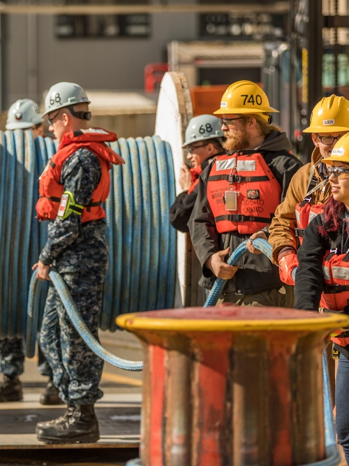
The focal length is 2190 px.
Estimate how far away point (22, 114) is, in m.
16.766
